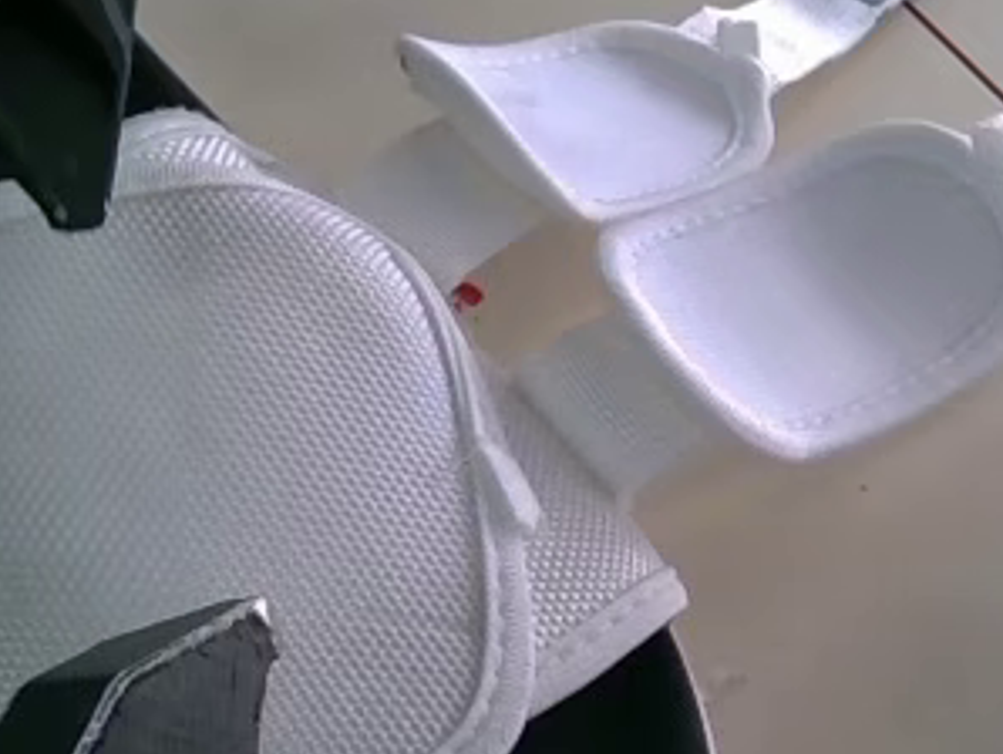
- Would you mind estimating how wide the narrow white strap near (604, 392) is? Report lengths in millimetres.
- The narrow white strap near (604, 392): about 17 millimeters.
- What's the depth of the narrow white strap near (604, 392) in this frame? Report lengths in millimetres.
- The narrow white strap near (604, 392) sits about 190 millimeters away.
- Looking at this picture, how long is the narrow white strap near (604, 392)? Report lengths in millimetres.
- I'd put the narrow white strap near (604, 392) at 26 millimeters.
